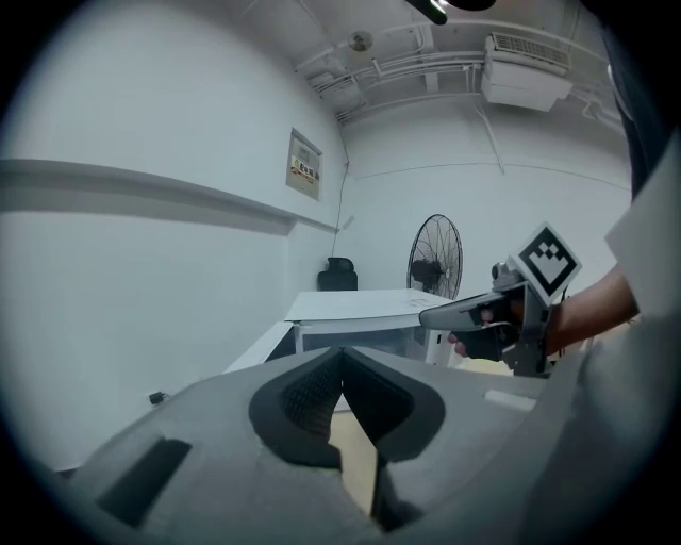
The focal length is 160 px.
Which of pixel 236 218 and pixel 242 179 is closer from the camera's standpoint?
pixel 242 179

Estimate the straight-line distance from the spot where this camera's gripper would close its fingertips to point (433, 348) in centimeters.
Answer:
33.7

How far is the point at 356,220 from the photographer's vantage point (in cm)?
182.6

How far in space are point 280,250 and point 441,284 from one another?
128.0 cm

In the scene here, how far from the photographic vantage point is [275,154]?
3.119 feet

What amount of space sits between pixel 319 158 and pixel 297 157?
36.2 cm

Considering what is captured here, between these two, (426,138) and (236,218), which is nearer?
(236,218)

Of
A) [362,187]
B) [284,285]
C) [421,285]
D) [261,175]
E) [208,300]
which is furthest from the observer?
[362,187]

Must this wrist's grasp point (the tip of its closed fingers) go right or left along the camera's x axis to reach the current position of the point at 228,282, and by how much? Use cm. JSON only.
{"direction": "left", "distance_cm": 71.7}

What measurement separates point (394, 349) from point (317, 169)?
64.40 inches

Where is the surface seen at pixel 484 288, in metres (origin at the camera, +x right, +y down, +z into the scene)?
(1.434, 0.187, 1.291)

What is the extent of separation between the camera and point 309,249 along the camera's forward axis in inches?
57.87

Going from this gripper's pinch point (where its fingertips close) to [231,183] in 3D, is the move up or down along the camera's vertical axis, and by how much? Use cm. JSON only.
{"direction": "up", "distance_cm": 53.0}

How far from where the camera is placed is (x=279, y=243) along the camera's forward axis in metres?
1.25

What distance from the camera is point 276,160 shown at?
96.8 centimetres

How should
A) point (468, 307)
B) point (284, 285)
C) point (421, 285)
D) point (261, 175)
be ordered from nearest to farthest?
point (468, 307), point (261, 175), point (421, 285), point (284, 285)

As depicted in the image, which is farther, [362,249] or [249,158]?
[362,249]

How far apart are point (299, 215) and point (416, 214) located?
1185 mm

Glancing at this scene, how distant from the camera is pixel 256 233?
105.8 cm

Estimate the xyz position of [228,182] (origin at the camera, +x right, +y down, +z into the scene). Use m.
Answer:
(-0.611, -0.475, 0.699)

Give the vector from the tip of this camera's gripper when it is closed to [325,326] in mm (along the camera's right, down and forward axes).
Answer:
(-38, 51, 180)

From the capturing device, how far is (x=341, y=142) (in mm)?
1776

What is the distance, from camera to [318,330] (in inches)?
11.43

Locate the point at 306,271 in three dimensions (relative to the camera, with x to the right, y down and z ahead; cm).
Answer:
(-31.7, 1.5, 146.1)

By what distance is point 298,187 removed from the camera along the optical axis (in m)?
1.23

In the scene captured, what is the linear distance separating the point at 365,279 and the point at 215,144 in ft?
5.66

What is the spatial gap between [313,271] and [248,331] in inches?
30.47
